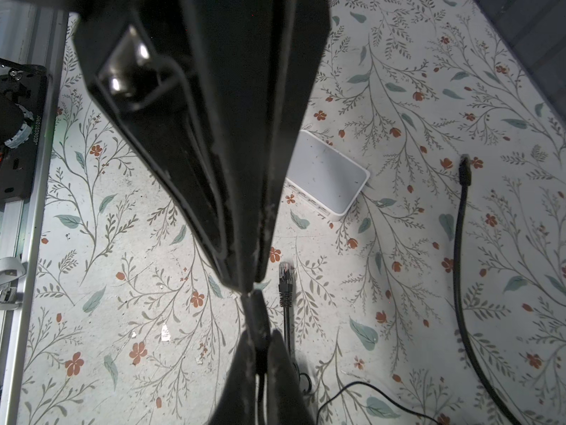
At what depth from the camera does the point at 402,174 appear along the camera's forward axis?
0.33 m

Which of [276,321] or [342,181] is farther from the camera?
[342,181]

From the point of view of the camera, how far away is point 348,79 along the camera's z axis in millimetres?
370

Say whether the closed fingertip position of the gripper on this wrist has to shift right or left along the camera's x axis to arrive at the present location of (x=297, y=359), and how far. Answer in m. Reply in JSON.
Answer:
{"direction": "right", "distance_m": 0.023}

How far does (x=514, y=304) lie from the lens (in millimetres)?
284

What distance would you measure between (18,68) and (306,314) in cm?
51.1

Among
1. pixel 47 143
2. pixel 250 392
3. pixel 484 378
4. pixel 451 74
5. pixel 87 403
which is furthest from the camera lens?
pixel 451 74

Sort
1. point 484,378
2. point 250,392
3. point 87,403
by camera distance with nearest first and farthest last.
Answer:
point 250,392 < point 87,403 < point 484,378

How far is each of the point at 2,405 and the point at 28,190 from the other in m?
0.22

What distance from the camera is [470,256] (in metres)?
0.30

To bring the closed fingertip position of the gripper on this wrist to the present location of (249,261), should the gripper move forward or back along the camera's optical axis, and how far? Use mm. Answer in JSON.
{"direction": "back", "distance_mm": 21}

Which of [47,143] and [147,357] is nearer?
[147,357]

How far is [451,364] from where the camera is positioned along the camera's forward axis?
0.26 m

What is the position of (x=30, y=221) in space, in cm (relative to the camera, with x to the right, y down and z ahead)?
(-31.0, 1.1, 26.6)

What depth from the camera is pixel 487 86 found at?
38.2 cm

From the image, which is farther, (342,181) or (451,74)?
(451,74)

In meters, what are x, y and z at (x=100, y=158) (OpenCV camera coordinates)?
(-0.245, -0.068, 0.298)

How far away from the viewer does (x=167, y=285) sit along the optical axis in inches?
10.13

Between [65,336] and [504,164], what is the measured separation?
1.833 ft

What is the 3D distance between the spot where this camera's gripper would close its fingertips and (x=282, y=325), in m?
0.17

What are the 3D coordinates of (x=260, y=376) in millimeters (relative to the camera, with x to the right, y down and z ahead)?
(-7, 46, 73)

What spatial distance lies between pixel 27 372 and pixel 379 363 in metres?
0.35

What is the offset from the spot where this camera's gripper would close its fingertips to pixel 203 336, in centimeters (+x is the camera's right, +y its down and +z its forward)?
(-7.5, 7.3, 15.1)

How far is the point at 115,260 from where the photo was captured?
26.1cm

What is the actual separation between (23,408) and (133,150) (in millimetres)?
313

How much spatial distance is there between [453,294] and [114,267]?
1.247ft

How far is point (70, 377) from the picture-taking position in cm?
22.3
